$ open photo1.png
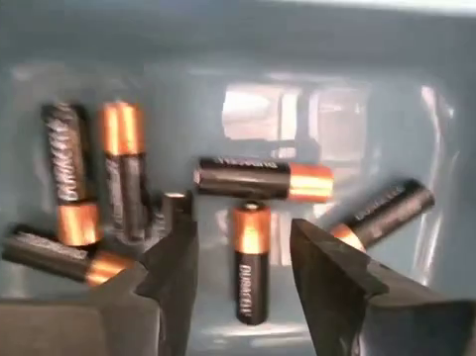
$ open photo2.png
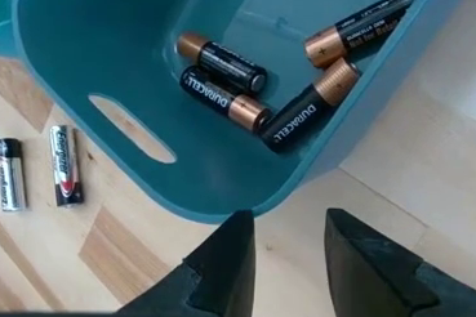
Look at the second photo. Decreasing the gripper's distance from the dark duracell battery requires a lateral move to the right.
